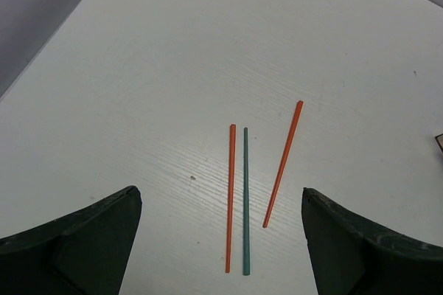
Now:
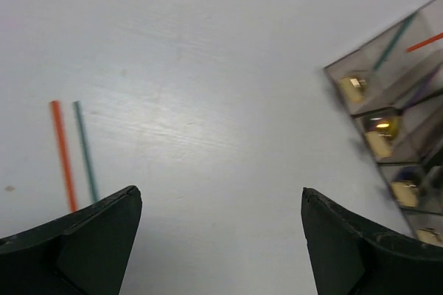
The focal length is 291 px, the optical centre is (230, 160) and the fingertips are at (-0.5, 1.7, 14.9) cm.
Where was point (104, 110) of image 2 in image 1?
[262, 137]
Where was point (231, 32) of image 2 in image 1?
[359, 98]
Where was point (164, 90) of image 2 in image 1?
[306, 132]
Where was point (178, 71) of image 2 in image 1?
[317, 120]
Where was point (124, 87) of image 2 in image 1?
[278, 124]
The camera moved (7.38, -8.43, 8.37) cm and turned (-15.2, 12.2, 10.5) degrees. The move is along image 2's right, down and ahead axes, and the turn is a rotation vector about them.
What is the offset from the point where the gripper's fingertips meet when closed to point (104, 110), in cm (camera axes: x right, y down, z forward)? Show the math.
Match in image 1: (262, 137)
Lens distortion: small
Corrected for the turn = (262, 137) rotated by (15.2, -12.2, -10.5) degrees = (187, 56)
Parallax in x = 187 - 104 = 83 px
Pixels from centre = 187 - 230 = -43 px
Depth = (focal length × move right - pixels from centre × move ahead) / parallax = (291 × 7.38 - (-43) × 8.37) / 83 = (2147.58 - (-359.91)) / 83 = 2507.49 / 83 = 30.2 cm
Right of the camera ≈ -13.2 cm
Down from the camera ≈ -5.3 cm
From the fingertips = (right, down, depth) - fingertips = (-13.2, -5.3, 30.2) - (-0.5, 1.7, 14.9) = (-12.7, -7.0, 15.3) cm
Is that point where the fingertips would close? no
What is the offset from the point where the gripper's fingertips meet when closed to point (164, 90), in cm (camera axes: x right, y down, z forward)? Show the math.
Match in image 1: (306, 132)
Lens distortion: small
Corrected for the turn = (306, 132) rotated by (15.2, -12.2, -10.5) degrees = (231, 44)
Parallax in x = 231 - 164 = 67 px
Pixels from centre = 231 - 230 = 1 px
Depth = (focal length × move right - pixels from centre × move ahead) / parallax = (291 × 7.38 - 1 × 8.37) / 67 = (2147.58 - 8.37) / 67 = 2139.21 / 67 = 31.9 cm
Right of the camera = (x - centre x) × depth / focal length = (164 - 230) × 31.9 / 291 = -7.2 cm
Down from the camera = (y - centre y) × depth / focal length = (90 - 160) × 31.9 / 291 = -7.7 cm
From the fingertips = (right, down, depth) - fingertips = (-7.2, -7.7, 31.9) - (-0.5, 1.7, 14.9) = (-6.7, -9.4, 17.0) cm
Is that point where the fingertips would close? no
